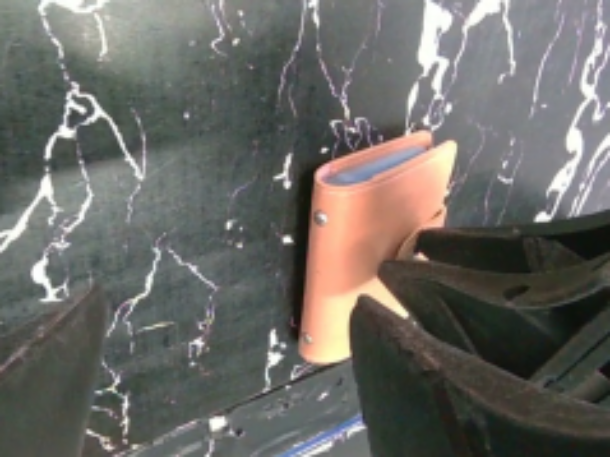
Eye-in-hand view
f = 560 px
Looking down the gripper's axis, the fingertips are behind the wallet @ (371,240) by 7 cm.
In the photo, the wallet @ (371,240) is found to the right of the gripper.
